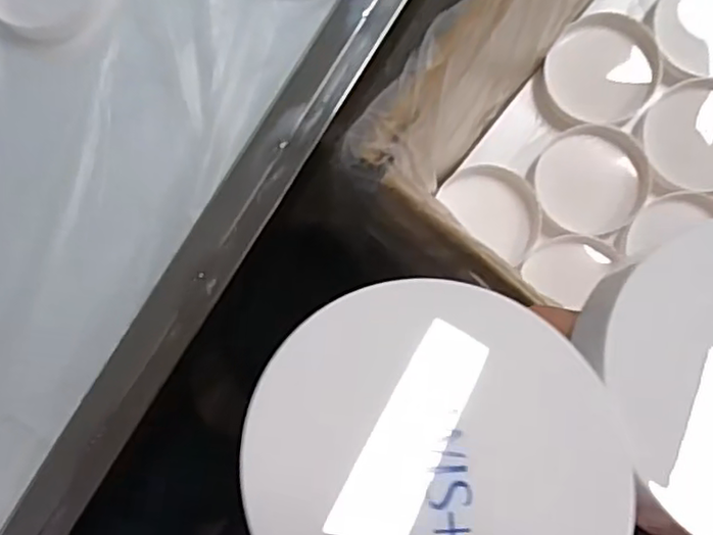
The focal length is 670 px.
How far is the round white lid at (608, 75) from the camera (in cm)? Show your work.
Endpoints: (541, 70), (660, 70)
Physical size ≈ 8.6 cm
Apparent size = 660 − 541 = 119 px
Depth = focal length × physical size ÷ apparent size = 670 × 8.6 ÷ 119 = 48.4 cm
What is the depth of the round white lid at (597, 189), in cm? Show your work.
Endpoints: (532, 182), (648, 182)
Physical size ≈ 8.2 cm
Apparent size = 648 − 532 = 116 px
Depth = focal length × physical size ÷ apparent size = 670 × 8.2 ÷ 116 = 47.4 cm
